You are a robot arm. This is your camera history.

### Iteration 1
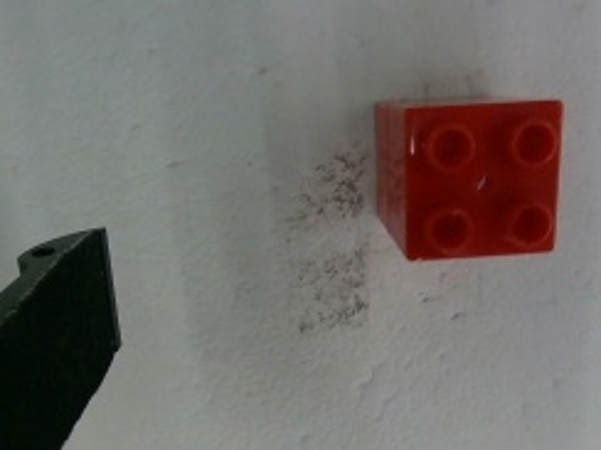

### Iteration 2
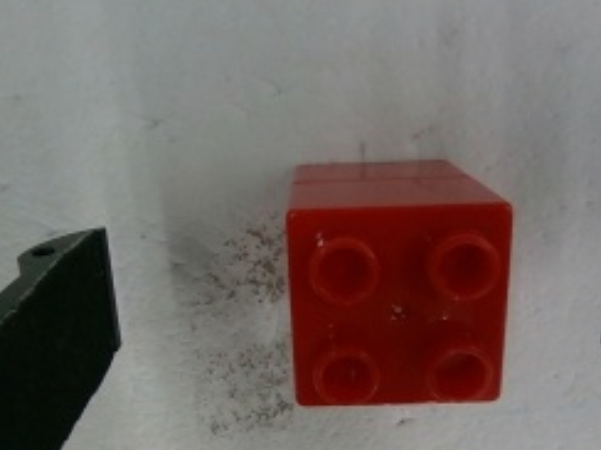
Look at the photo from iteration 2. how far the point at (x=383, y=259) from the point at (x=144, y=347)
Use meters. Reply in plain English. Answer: Straight-line distance, the point at (x=383, y=259) to the point at (x=144, y=347): 0.073 m.
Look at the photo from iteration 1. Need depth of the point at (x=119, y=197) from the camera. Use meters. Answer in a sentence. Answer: The image puts the point at (x=119, y=197) at a depth of 0.147 m.
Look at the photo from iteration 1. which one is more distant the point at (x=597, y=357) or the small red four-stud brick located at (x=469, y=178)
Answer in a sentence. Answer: Of the pair the point at (x=597, y=357) and the small red four-stud brick located at (x=469, y=178), the one farther out is the point at (x=597, y=357).
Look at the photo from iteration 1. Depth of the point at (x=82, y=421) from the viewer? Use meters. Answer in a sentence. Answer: The z-distance from the camera to the point at (x=82, y=421) is 0.165 m.
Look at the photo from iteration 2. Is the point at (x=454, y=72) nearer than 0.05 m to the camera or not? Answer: no
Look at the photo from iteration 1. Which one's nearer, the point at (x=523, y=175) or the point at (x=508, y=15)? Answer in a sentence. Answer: Of the point at (x=508, y=15) and the point at (x=523, y=175), the one nearer the lens is the point at (x=523, y=175).
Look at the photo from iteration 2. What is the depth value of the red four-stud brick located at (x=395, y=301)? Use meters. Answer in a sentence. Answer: By my estimate, the red four-stud brick located at (x=395, y=301) is 0.075 m from the camera.
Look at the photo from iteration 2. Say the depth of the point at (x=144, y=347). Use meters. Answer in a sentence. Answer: Along the camera's viewing axis, the point at (x=144, y=347) is 0.124 m out.
